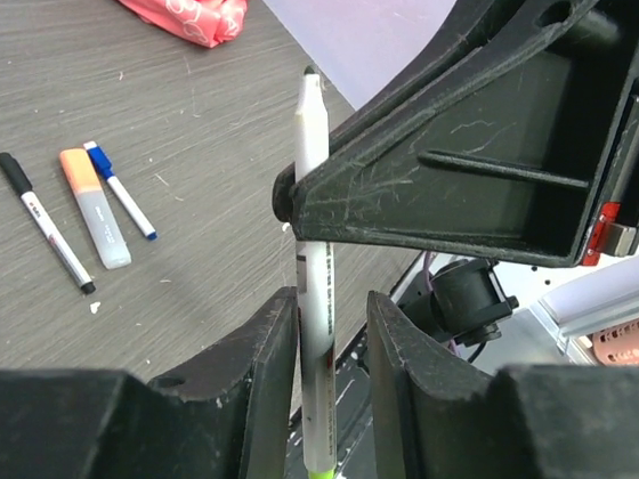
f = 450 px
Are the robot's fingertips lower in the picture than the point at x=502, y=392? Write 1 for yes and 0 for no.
0
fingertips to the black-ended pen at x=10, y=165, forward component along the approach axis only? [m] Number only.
0.205
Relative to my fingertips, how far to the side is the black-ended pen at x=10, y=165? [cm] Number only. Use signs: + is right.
-27.3
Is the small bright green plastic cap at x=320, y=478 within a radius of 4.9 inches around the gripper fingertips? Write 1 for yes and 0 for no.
1
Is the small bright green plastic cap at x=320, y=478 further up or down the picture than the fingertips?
down
